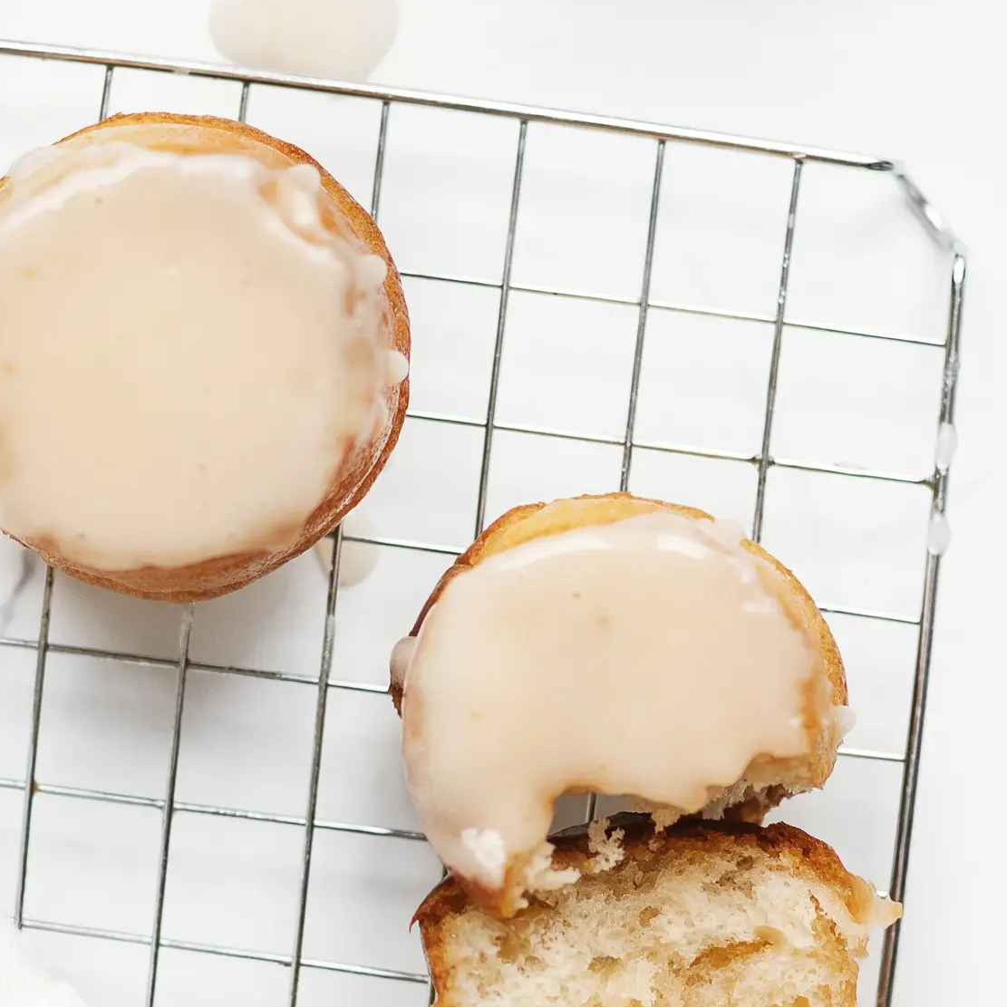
The crumb of bread has a depth from the camera of 36.4 centimeters.
